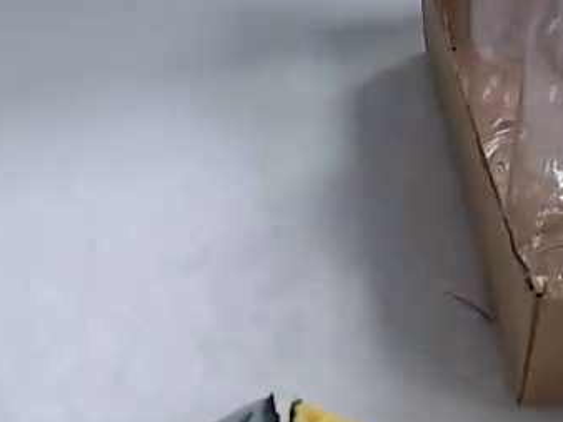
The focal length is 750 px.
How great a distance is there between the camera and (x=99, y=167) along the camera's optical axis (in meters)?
0.278

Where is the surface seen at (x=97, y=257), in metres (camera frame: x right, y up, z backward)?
(-0.060, -0.015, -0.250)

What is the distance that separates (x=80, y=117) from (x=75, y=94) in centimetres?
1.4

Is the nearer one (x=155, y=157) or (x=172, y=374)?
(x=172, y=374)

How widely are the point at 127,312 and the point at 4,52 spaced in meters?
0.153

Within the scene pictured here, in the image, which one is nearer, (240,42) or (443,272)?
(443,272)

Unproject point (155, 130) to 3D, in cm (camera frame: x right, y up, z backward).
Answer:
(-4.6, 2.9, -28.6)

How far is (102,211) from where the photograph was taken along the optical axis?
10.36 inches

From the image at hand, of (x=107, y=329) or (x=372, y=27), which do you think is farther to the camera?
(x=372, y=27)

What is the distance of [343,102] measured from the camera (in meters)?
0.280

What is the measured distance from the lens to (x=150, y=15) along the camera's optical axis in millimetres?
333

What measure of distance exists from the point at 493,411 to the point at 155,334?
0.331 feet

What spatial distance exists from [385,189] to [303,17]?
0.332 feet

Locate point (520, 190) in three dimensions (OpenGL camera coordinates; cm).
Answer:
(7.5, 0.6, -23.3)

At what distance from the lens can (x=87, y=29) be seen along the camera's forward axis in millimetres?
333

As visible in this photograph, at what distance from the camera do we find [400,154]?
25.9 cm

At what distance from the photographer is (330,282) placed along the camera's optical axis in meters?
0.228

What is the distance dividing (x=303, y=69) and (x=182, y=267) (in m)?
0.100

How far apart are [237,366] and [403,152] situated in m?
0.096

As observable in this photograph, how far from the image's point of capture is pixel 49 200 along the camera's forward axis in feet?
0.886

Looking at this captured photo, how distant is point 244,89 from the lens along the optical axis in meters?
0.294
